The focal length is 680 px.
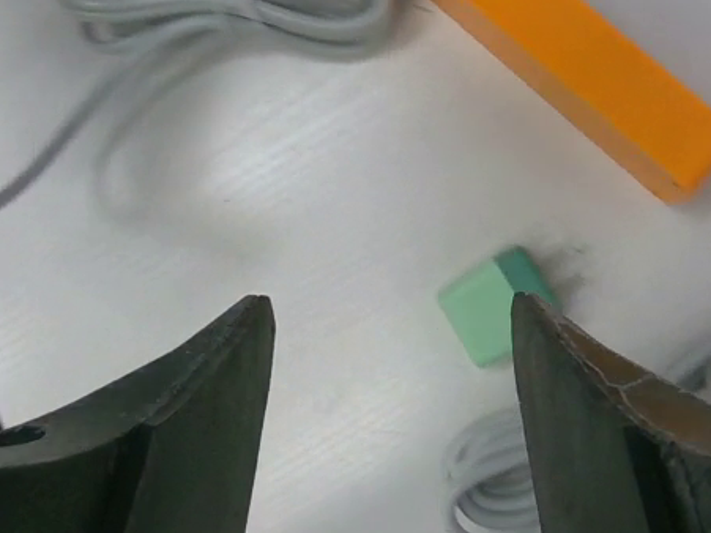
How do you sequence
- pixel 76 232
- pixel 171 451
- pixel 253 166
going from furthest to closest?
1. pixel 76 232
2. pixel 253 166
3. pixel 171 451

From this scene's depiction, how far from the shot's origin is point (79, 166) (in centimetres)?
36.9

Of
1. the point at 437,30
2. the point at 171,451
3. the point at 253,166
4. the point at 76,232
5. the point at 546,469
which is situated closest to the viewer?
the point at 171,451

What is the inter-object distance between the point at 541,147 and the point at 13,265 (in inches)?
11.25

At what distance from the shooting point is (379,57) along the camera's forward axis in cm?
33.2

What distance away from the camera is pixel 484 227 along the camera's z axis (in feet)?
1.062

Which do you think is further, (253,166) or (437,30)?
(253,166)

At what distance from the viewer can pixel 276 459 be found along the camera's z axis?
0.351m

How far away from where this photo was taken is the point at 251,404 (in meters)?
0.129

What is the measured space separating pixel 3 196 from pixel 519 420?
0.969 feet

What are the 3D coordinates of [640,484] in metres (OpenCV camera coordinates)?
(0.030, 0.023, 0.070)

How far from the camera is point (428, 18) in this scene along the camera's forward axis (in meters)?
0.326

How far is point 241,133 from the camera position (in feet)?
1.144

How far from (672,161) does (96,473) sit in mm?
253

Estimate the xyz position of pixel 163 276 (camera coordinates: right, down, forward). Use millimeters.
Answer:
(-99, 5, 361)

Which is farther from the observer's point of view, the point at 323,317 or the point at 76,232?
the point at 76,232

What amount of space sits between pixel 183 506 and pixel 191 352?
2.6 centimetres

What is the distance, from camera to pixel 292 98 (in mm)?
342

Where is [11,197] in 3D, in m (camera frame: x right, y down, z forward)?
(-0.186, -0.038, 0.379)

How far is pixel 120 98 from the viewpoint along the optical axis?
36.2 cm

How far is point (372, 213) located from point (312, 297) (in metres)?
0.051

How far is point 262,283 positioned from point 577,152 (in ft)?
0.549
